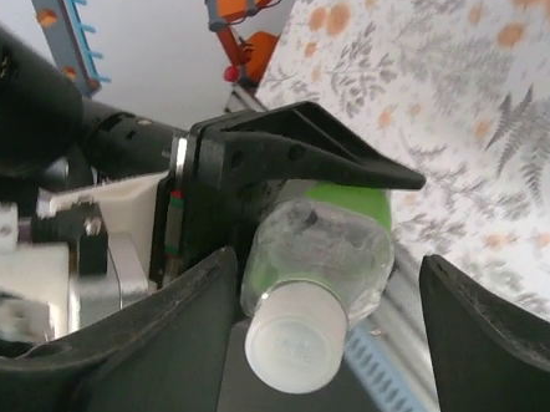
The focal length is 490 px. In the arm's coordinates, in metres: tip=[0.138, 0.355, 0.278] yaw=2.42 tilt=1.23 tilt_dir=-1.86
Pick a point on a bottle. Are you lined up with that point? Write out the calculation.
Bottle: at (321, 258)
Where the gripper would land if lowered vertically: (327, 262)
Offset right in the picture ≈ -0.001 m
Offset up in the picture ≈ 0.002 m
Picture right, in the arm's axes = (cos(yaw), sin(yaw)) = (cos(2.42), sin(2.42)) = (-0.751, 0.661)
Picture up, in the arm's axes = (-sin(yaw), cos(yaw)) = (-0.661, -0.751)
Move = offset right × picture right + offset up × picture up = -0.001 × (-0.751, 0.661) + 0.002 × (-0.661, -0.751) = (-0.001, -0.002) m
Goal = tip + move = (0.138, 0.355) + (-0.001, -0.002) = (0.137, 0.353) m
Distance to move = √((-0.001)² + (-0.002)²) = 0.002 m
Lined up (within 0.02 m)? 0.002 < 0.02, so yes
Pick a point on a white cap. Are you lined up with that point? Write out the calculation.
White cap: at (296, 335)
Where the gripper would land if lowered vertically: (327, 262)
Offset right in the picture ≈ 0.002 m
Offset up in the picture ≈ -0.021 m
Picture right, in the arm's axes = (cos(yaw), sin(yaw)) = (cos(2.42), sin(2.42)) = (-0.751, 0.661)
Picture up, in the arm's axes = (-sin(yaw), cos(yaw)) = (-0.661, -0.751)
Move = offset right × picture right + offset up × picture up = 0.002 × (-0.751, 0.661) + (-0.021) × (-0.661, -0.751) = (0.012, 0.017) m
Goal = tip + move = (0.138, 0.355) + (0.012, 0.017) = (0.150, 0.372) m
Distance to move = √(0.012² + 0.017²) = 0.021 m
Lined up (within 0.02 m)? 0.021 ≥ 0.02, so no
